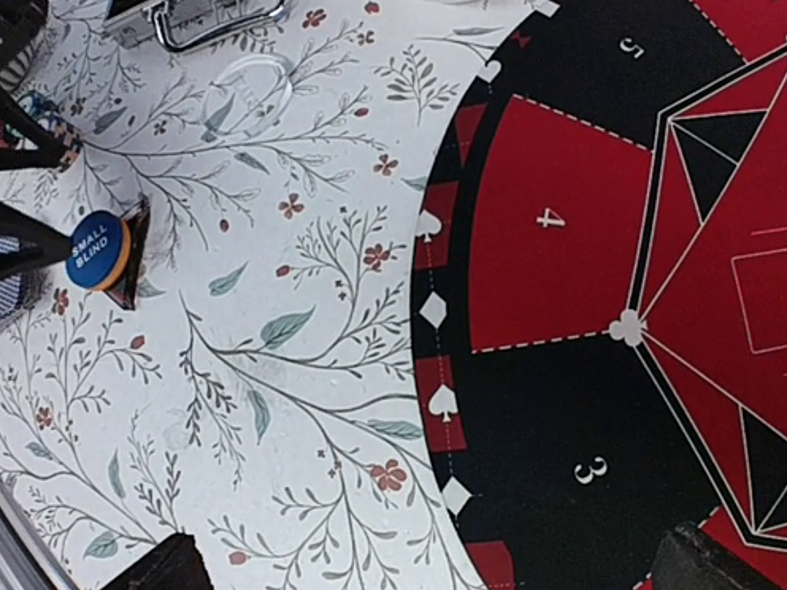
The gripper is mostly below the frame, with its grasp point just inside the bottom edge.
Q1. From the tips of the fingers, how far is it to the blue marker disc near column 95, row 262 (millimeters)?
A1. Around 277 mm to the blue marker disc near column 95, row 262.

